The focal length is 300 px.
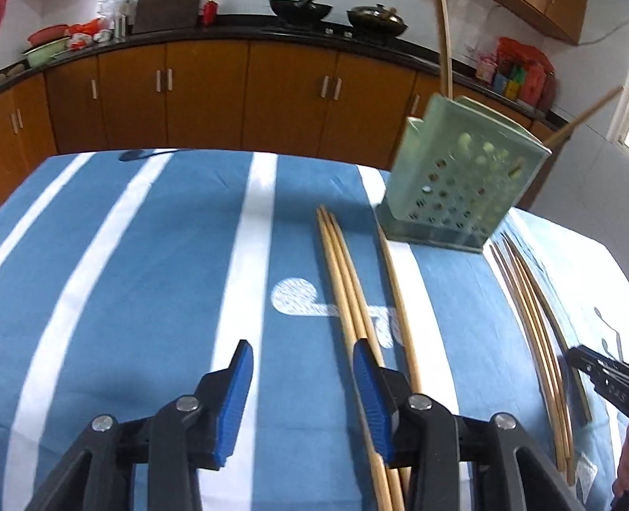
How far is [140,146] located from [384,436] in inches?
63.59

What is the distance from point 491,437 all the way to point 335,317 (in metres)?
0.144

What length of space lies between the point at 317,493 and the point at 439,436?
9.8cm

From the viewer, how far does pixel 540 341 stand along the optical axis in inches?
8.44

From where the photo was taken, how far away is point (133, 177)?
0.906 ft

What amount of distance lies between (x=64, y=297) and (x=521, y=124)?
191.3cm

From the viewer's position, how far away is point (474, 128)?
0.187 meters

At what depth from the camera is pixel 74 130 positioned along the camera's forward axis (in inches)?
42.57

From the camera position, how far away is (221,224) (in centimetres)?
24.4

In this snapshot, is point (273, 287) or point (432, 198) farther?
point (432, 198)

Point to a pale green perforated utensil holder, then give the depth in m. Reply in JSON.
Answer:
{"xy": [454, 179], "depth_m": 0.226}

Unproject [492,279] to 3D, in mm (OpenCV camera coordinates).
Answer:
(184, 22, 265)

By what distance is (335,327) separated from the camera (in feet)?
0.631

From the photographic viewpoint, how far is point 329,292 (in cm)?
21.4

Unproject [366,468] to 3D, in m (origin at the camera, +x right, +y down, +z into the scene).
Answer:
(0.030, 0.114, 0.127)

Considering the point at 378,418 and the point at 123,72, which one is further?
the point at 123,72

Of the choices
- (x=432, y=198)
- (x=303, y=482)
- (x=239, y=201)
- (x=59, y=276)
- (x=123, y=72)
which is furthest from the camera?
(x=123, y=72)

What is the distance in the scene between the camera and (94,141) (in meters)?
1.161
